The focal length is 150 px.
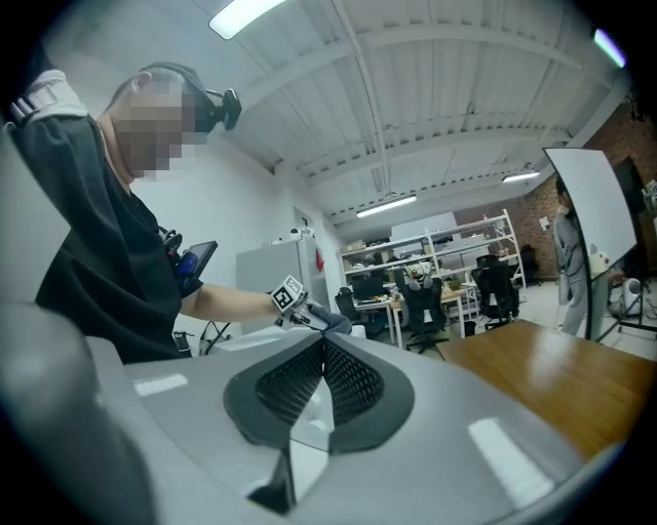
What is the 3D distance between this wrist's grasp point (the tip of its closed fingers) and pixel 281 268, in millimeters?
895

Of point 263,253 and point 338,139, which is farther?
point 338,139

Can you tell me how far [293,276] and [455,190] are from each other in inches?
151.94

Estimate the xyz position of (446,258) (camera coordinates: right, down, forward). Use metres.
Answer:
(3.246, 0.046, 3.664)

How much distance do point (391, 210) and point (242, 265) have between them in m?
3.49

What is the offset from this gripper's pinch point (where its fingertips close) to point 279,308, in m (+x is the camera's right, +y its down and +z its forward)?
(-0.131, 0.094, 0.320)

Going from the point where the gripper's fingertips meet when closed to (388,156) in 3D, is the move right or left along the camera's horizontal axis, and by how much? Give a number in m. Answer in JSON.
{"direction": "right", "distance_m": 0.855}

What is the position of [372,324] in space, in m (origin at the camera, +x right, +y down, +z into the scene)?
(0.670, 1.013, 2.183)

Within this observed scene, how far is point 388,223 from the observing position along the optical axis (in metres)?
3.53

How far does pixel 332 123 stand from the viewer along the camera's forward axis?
145.0 centimetres

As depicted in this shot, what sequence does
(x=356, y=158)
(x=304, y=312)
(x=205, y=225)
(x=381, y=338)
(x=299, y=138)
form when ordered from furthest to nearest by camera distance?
(x=381, y=338), (x=356, y=158), (x=299, y=138), (x=205, y=225), (x=304, y=312)

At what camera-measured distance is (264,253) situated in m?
1.00

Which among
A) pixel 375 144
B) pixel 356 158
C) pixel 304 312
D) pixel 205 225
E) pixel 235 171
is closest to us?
pixel 304 312

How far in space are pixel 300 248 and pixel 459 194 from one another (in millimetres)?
4060

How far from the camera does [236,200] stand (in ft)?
4.17

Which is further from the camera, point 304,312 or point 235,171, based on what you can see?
point 235,171

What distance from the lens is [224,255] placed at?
3.529 feet

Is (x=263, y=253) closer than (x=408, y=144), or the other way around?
(x=263, y=253)

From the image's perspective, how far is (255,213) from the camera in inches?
57.65

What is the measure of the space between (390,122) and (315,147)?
39.00 inches

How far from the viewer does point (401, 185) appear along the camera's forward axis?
2.81 metres

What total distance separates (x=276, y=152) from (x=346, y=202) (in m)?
1.90

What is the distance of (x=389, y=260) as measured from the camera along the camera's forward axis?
10.741ft

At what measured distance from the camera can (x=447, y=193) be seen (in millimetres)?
2785

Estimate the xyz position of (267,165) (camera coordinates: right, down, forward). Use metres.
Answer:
(-0.835, -1.278, 1.908)

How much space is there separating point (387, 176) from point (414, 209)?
163.5 cm

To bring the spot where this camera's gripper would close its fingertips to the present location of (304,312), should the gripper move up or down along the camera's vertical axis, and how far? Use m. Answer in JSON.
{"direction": "down", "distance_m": 0.107}
